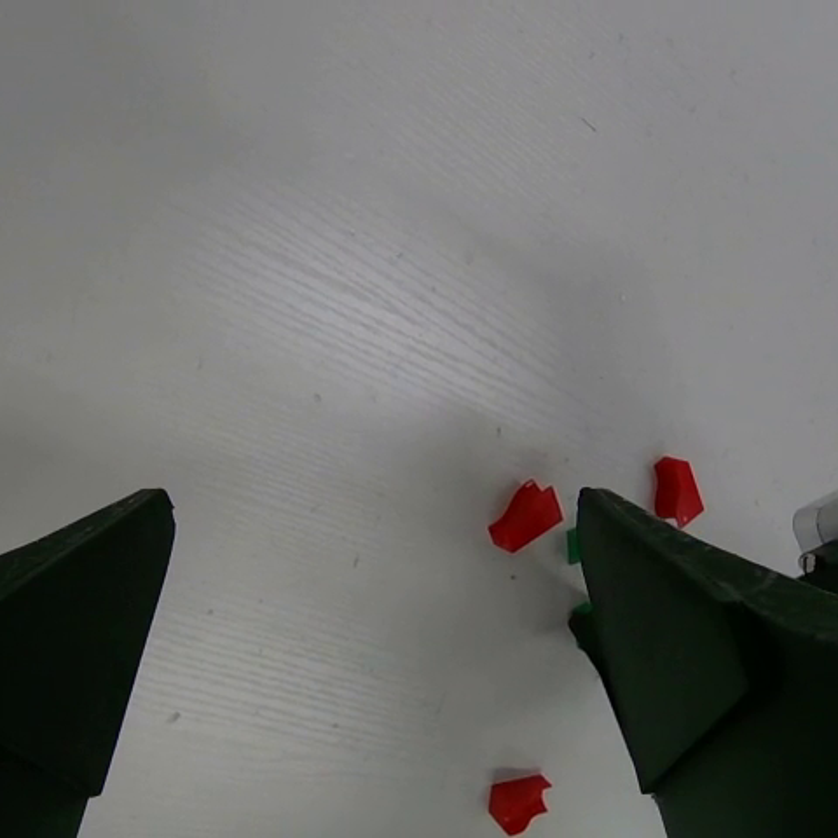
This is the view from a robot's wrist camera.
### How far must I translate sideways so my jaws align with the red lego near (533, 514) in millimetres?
right: 69

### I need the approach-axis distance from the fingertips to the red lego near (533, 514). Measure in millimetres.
86

